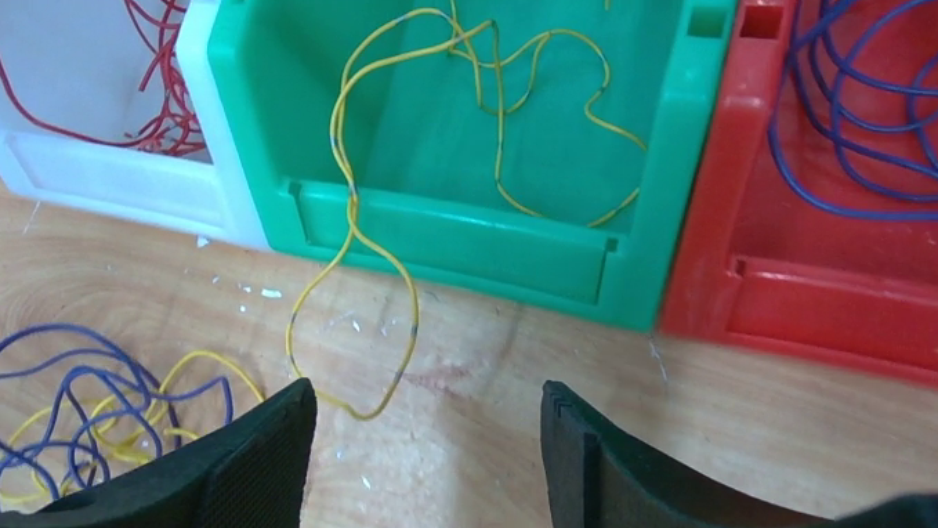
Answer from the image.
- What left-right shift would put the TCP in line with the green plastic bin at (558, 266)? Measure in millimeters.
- Probably 34 millimeters right.
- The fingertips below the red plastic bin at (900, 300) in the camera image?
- Yes.
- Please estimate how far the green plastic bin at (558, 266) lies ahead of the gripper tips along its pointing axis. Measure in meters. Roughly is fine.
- 0.03 meters or so.
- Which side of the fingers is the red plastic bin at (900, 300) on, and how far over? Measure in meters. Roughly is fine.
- 0.10 meters right to line up with the red plastic bin at (900, 300).
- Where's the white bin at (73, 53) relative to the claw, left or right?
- The white bin at (73, 53)? left.
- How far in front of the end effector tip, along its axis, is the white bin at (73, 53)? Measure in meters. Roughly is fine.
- Roughly 0.14 meters ahead of the tips.
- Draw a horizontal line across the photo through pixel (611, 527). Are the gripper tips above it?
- Yes.
